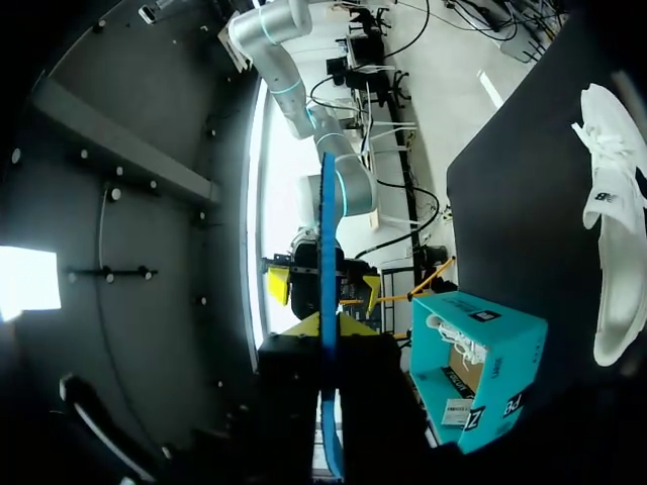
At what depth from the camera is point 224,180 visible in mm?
3202

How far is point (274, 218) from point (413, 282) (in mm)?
2369

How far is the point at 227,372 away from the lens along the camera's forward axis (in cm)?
295.7

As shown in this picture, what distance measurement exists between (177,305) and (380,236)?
10.315 feet

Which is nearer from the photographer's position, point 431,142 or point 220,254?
point 431,142

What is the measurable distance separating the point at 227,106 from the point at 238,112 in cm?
34.8

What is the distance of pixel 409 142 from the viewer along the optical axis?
287.0cm

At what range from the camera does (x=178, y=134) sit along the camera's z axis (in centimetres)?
230.2

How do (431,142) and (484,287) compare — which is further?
(431,142)

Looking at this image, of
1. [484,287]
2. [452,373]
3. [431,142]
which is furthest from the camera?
[431,142]

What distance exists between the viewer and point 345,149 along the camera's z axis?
17.22 inches

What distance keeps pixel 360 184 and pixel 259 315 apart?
10.181 feet

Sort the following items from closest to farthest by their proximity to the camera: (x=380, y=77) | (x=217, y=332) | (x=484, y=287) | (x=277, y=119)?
1. (x=484, y=287)
2. (x=380, y=77)
3. (x=217, y=332)
4. (x=277, y=119)

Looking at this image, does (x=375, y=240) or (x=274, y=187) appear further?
(x=274, y=187)

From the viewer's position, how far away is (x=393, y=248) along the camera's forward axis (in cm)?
306.2

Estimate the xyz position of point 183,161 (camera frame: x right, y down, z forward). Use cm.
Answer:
(-217.2, -114.1, 249.8)

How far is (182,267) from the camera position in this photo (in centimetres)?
254.3

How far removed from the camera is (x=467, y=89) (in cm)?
114.2

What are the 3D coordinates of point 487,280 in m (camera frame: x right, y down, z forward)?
(0.393, 0.106, 0.410)

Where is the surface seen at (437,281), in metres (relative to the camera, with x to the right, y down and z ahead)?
(1.246, 0.506, 2.183)

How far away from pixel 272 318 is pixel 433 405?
10.587ft

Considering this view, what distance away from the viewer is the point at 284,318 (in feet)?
10.542

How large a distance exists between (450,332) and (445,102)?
215.0cm
